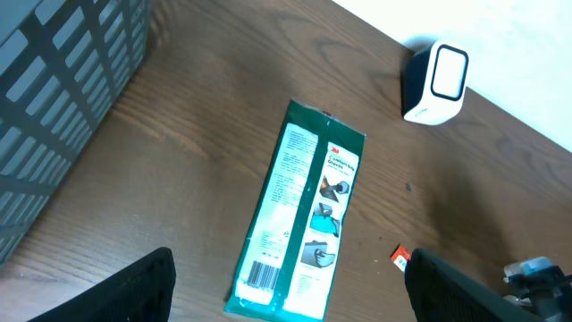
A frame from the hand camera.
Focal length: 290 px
1. After swapping the red packet at <399, 258> with the white barcode label at <263, 276>, is the white barcode label at <263, 276> on the left or right side of the red packet at <399, 258>, as seen by the camera?
right
2. Is it accurate to tell a viewer of this photo that the white barcode label at <263, 276> sits on the left side of the red packet at <399, 258>?
yes
